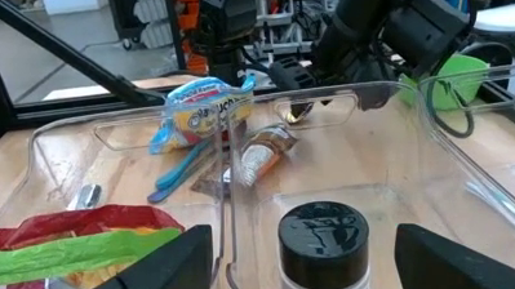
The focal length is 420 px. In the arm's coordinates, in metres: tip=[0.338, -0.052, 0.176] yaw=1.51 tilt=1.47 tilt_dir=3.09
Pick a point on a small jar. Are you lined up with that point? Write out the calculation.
Small jar: pixel (322, 229)
Going straight down, the gripper lands: below the image
Error right in the image ≈ 0.014 m
Error up in the image ≈ 0.080 m
Image right, in the arm's axes = (cos(yaw), sin(yaw)) = (cos(1.51), sin(1.51)) = (0.061, 0.998)
Image up, in the arm's axes = (-sin(yaw), cos(yaw)) = (-0.998, 0.061)
Move = error right · image right + error up · image up = 0.014 · (0.061, 0.998) + 0.080 · (-0.998, 0.061) = (-0.079, 0.019) m
New position = tip + move = (0.338, -0.052) + (-0.079, 0.019) = (0.259, -0.033) m
Distance to move = √((-0.079)² + 0.019²) = 0.081 m
Lined up (within 0.02 m)? 0.081 ≥ 0.02, so no
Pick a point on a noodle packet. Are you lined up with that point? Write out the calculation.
Noodle packet: pixel (190, 123)
Going straight down, the gripper lands: below the image
Error right in the image ≈ -0.107 m
Error up in the image ≈ 0.386 m
Image right, in the arm's axes = (cos(yaw), sin(yaw)) = (cos(1.51), sin(1.51)) = (0.061, 0.998)
Image up, in the arm's axes = (-sin(yaw), cos(yaw)) = (-0.998, 0.061)
Move = error right · image right + error up · image up = -0.107 · (0.061, 0.998) + 0.386 · (-0.998, 0.061) = (-0.392, -0.083) m
New position = tip + move = (0.338, -0.052) + (-0.392, -0.083) = (-0.054, -0.135) m
Distance to move = √((-0.392)² + (-0.083)²) = 0.401 m
Lined up (within 0.02 m)? 0.401 ≥ 0.02, so no
